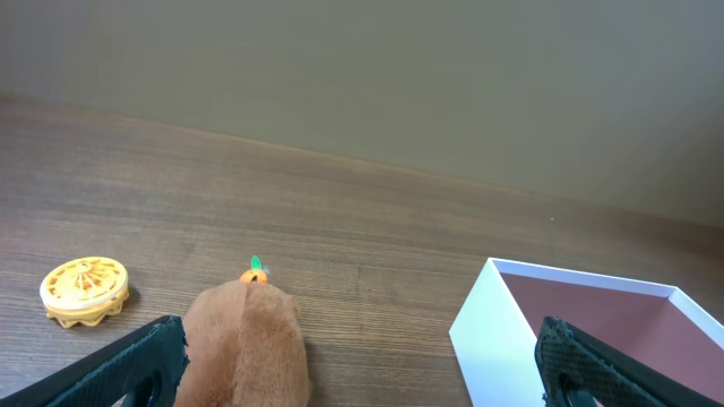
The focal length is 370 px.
Distance between pixel <141, 242> and pixel <415, 85> please
a) 1.588 m b) 0.661 m c) 1.025 m d) 0.427 m
d

Is pixel <141, 242> or pixel <339, 369> the nearer one?
a) pixel <339, 369> b) pixel <141, 242>
a

Does pixel <63, 275> sit beyond the 0.11 m mark from the camera?
a) Yes b) No
a

I want to know how far pixel <468, 74> is from pixel <339, 369>.
a) 0.471 m b) 0.938 m
a

Which is further into the scene, pixel <329, 285> or pixel <415, 85>?
a) pixel <415, 85> b) pixel <329, 285>
a

Guess how far pixel <621, 120> is from the lens.
a) 0.297 m b) 0.066 m c) 0.140 m d) 0.628 m
d

If you measured straight from pixel <63, 275> to pixel <621, 120> with a ruler, what would you get?
a) 1.457 m b) 0.780 m c) 0.418 m d) 0.224 m
b

